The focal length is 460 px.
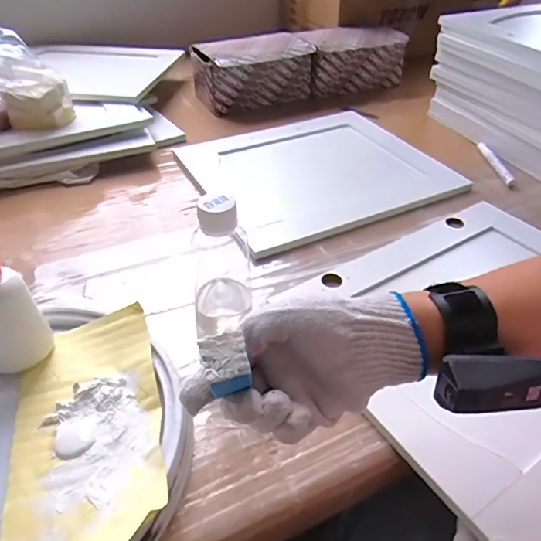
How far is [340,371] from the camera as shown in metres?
0.299

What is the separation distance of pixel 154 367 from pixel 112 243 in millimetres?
267

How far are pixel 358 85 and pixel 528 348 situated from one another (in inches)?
34.67

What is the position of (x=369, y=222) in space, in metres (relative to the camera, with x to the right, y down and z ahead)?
(0.144, -0.070, 0.663)

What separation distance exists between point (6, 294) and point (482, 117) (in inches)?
31.29

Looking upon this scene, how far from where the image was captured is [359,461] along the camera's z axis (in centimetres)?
39.8

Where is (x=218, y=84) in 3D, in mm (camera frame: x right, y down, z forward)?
(-104, -371, 915)

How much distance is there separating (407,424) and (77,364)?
316mm

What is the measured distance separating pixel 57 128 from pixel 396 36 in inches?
28.64

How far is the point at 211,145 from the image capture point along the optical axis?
828 mm

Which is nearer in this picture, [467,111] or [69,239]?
[69,239]

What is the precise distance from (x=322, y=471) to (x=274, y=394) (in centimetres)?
14.4

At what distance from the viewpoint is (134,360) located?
44.2 cm

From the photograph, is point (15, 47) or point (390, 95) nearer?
point (15, 47)

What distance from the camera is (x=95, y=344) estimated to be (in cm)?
46.1

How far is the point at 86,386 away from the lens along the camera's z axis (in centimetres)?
42.2

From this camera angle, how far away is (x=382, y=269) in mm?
575

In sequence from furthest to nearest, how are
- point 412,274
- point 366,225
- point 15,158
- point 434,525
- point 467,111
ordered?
point 467,111, point 15,158, point 366,225, point 412,274, point 434,525

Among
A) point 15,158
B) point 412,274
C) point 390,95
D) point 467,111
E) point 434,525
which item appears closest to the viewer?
point 434,525

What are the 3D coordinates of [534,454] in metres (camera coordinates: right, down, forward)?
(0.222, 0.155, 0.385)

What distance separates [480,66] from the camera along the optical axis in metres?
0.784

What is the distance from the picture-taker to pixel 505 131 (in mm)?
780
